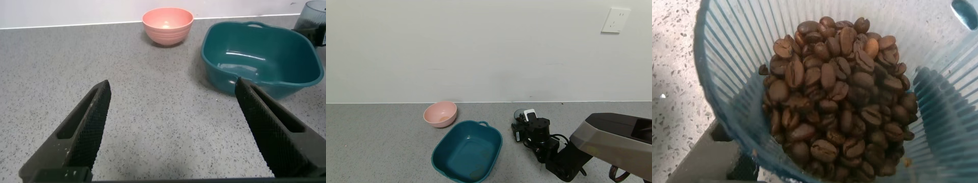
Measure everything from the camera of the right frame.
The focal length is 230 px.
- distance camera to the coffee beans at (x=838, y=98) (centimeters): 10.4
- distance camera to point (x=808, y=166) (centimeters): 10.3
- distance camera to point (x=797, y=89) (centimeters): 10.5
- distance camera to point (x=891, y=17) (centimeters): 13.3
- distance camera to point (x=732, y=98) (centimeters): 8.6
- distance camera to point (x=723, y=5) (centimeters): 8.7
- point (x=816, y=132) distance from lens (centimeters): 10.5
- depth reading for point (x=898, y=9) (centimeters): 12.9
